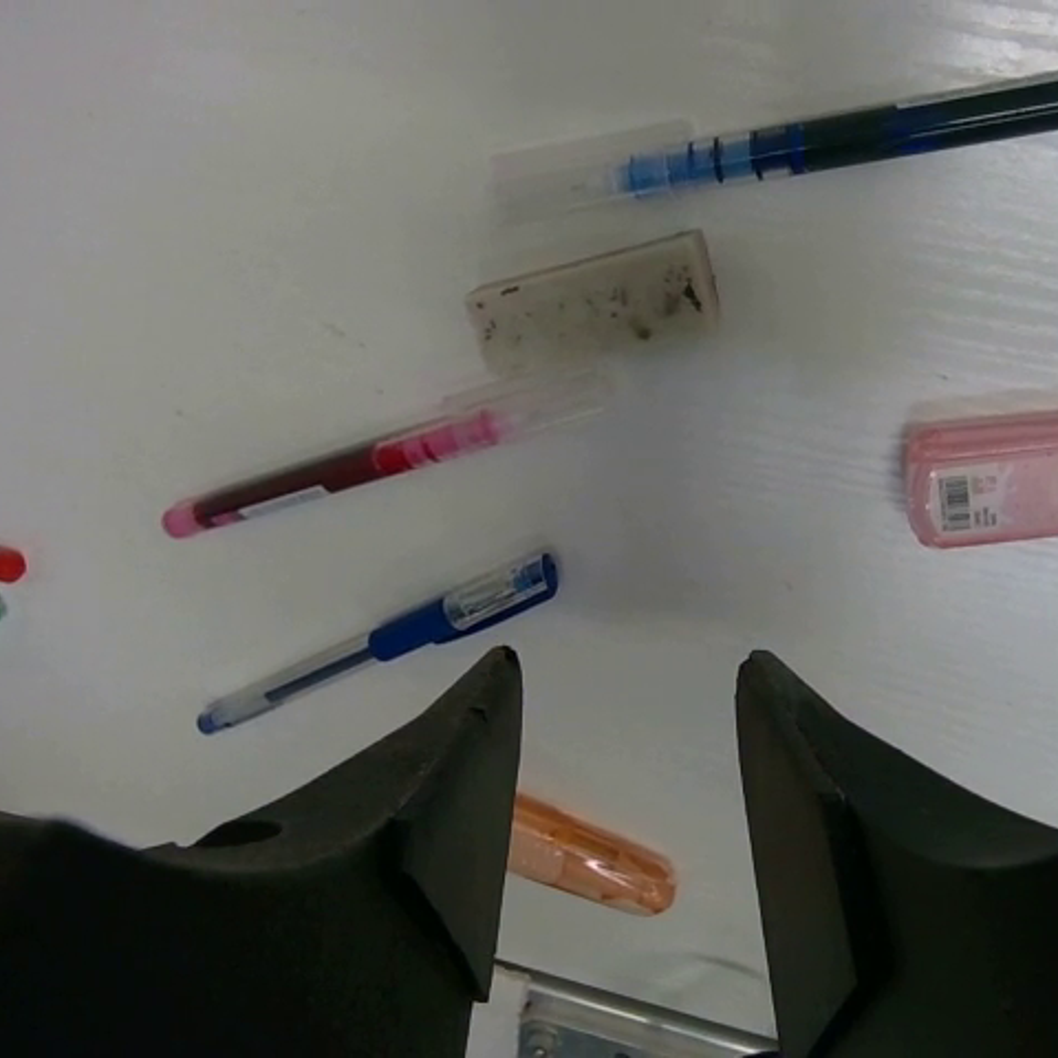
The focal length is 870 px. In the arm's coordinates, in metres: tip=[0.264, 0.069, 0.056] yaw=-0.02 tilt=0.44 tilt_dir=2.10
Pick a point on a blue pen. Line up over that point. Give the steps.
Blue pen: at (893, 120)
Where the gripper would land: (701, 490)
Offset right in the picture ~ 0.035 m
Offset up in the picture ~ 0.083 m
Picture right, in the arm's axes = (cos(yaw), sin(yaw)) = (cos(-0.02), sin(-0.02)) = (1.000, -0.020)
Picture up, in the arm's axes = (-sin(yaw), cos(yaw)) = (0.020, 1.000)
Move = offset right * picture right + offset up * picture up = 0.035 * (1.000, -0.020) + 0.083 * (0.020, 1.000) = (0.037, 0.082) m
Goal = tip + move = (0.264, 0.069) + (0.037, 0.082) = (0.301, 0.151) m
Distance to move = sqrt(0.037**2 + 0.082**2) = 0.090 m
Lined up to begin with (within 0.02 m)? 0.090 >= 0.02, so no
